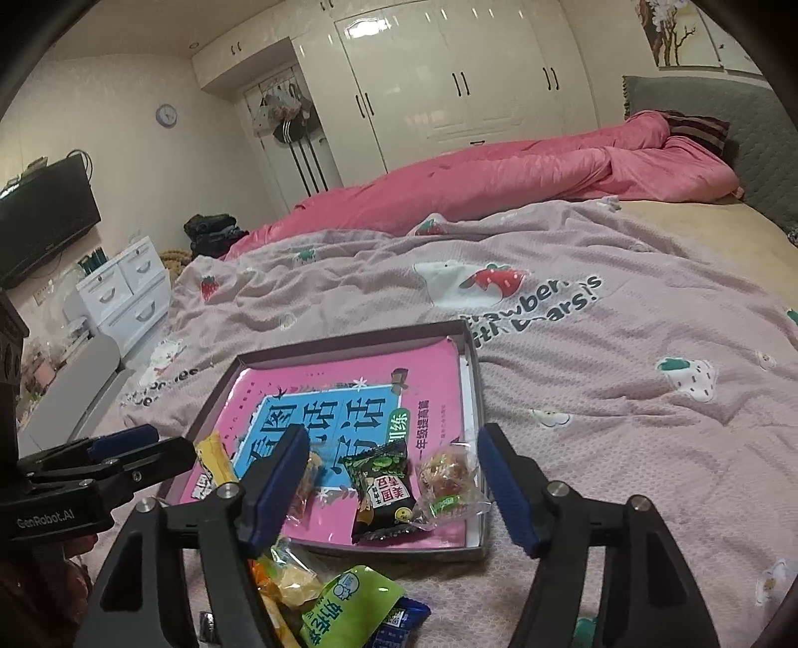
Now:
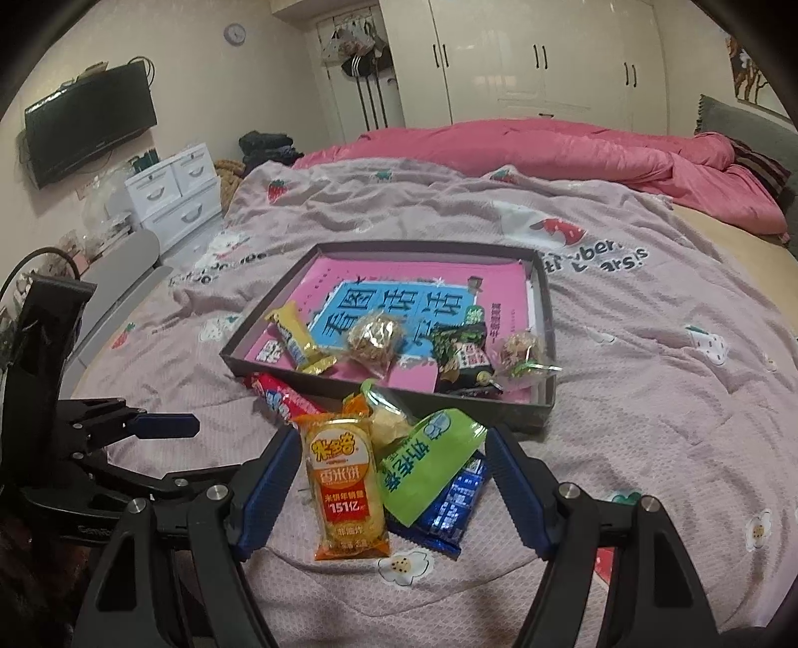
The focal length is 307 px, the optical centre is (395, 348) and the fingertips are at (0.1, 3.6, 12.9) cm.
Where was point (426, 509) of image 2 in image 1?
out of view
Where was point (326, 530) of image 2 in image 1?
out of view
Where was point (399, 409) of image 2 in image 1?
[308, 567]
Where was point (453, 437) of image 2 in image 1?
[364, 598]
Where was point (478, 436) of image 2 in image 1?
[392, 593]
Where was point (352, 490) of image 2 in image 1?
out of view
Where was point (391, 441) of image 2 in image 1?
[301, 603]
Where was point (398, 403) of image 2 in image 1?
[309, 559]
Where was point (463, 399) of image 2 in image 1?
[373, 552]
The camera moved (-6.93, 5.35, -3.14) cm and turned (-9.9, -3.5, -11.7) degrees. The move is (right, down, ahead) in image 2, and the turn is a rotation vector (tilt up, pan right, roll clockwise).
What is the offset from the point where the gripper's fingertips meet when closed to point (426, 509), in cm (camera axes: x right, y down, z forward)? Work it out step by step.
Match in image 1: out of view, so can't triangulate
Depth ≈ 16.5 cm
Right of the camera ≈ 1.8 cm
Down from the camera ≈ 9.6 cm
Offset = (right, down, depth) - fingertips = (1.8, 9.6, 16.5) - (0.1, 3.6, 12.9) = (1.7, 6.0, 3.6) cm
Is that point where the fingertips would close? no
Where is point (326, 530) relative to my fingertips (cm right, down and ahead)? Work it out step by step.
Match in image 1: out of view, so can't triangulate
Depth ≈ 15.6 cm
Right of the camera ≈ -4.1 cm
Down from the camera ≈ 10.8 cm
Offset = (right, down, depth) - fingertips = (-4.1, 10.8, 15.6) - (0.1, 3.6, 12.9) = (-4.2, 7.2, 2.7) cm
Is that point where the fingertips would close? no
